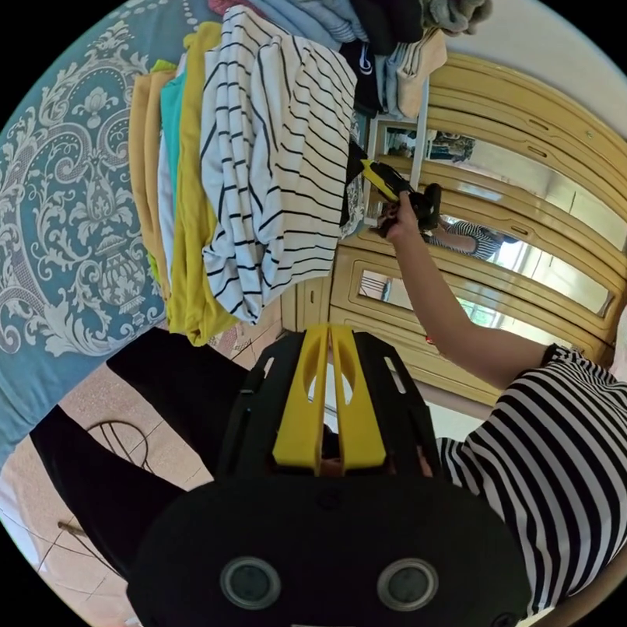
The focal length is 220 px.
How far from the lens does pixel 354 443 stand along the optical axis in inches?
2.40

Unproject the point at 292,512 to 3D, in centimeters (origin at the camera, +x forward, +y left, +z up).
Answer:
(4.0, 0.6, -4.9)

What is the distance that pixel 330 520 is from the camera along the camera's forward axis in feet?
0.124

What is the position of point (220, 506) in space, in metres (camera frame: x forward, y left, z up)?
(0.041, 0.027, -0.050)

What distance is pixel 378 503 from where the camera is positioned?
1.58 inches

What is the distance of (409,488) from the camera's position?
1.66 inches

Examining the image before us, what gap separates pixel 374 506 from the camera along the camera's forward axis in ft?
0.130

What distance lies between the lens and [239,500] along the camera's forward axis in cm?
4.2

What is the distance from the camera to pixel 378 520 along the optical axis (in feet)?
0.120

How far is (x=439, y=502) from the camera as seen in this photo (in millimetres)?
37

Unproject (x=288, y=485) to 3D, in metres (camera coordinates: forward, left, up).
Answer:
(0.046, 0.008, -0.045)

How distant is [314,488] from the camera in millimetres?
45
